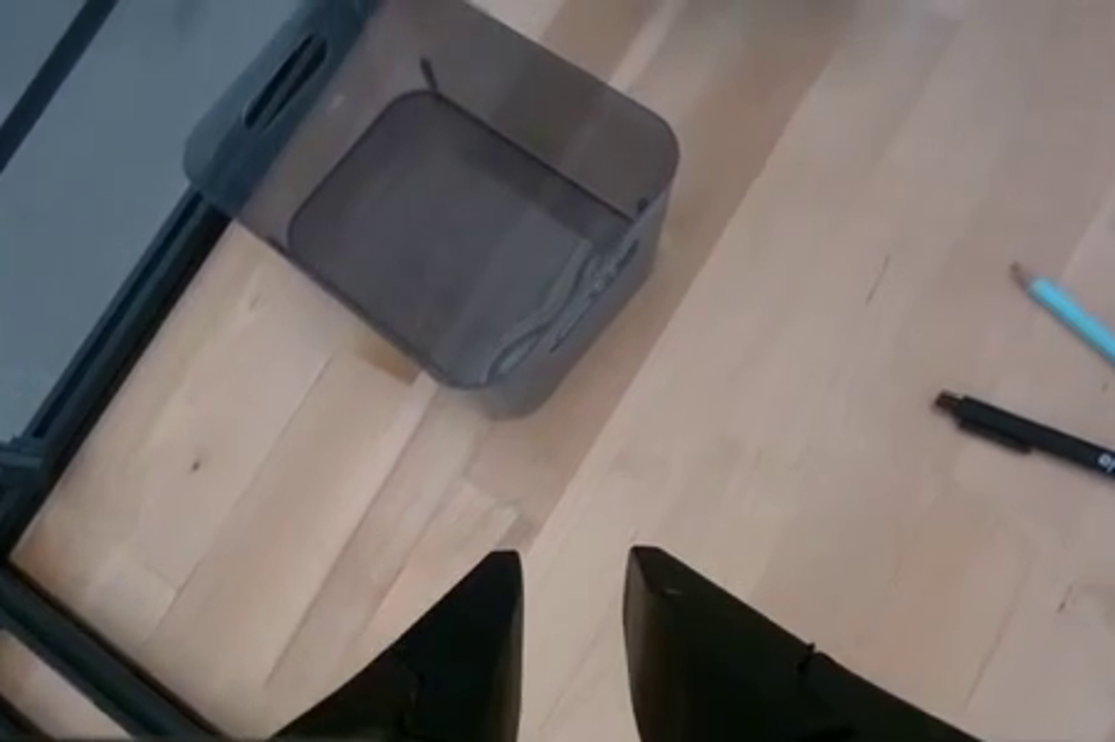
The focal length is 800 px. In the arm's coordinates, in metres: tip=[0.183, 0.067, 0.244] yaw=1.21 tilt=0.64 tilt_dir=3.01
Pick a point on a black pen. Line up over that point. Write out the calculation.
Black pen: pixel (987, 421)
Going straight down, the gripper lands at: (621, 652)
Error right in the picture ~ 0.159 m
Error up in the picture ~ 0.092 m
Picture right, in the arm's axes = (cos(yaw), sin(yaw)) = (cos(1.21), sin(1.21)) = (0.353, 0.936)
Picture up, in the arm's axes = (-sin(yaw), cos(yaw)) = (-0.936, 0.353)
Move = error right * picture right + error up * picture up = 0.159 * (0.353, 0.936) + 0.092 * (-0.936, 0.353) = (-0.030, 0.181) m
New position = tip + move = (0.183, 0.067) + (-0.030, 0.181) = (0.153, 0.248) m
Distance to move = sqrt((-0.030)**2 + 0.181**2) = 0.183 m
Lined up before moving (within 0.02 m)? 0.183 >= 0.02, so no
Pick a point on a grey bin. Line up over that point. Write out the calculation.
Grey bin: pixel (443, 169)
Going straight down, the gripper lands at: (621, 652)
Error right in the picture ~ -0.081 m
Error up in the picture ~ 0.247 m
Picture right, in the arm's axes = (cos(yaw), sin(yaw)) = (cos(1.21), sin(1.21)) = (0.353, 0.936)
Picture up, in the arm's axes = (-sin(yaw), cos(yaw)) = (-0.936, 0.353)
Move = error right * picture right + error up * picture up = -0.081 * (0.353, 0.936) + 0.247 * (-0.936, 0.353) = (-0.260, 0.011) m
New position = tip + move = (0.183, 0.067) + (-0.260, 0.011) = (-0.077, 0.078) m
Distance to move = sqrt((-0.260)**2 + 0.011**2) = 0.260 m
Lined up before moving (within 0.02 m)? 0.260 >= 0.02, so no
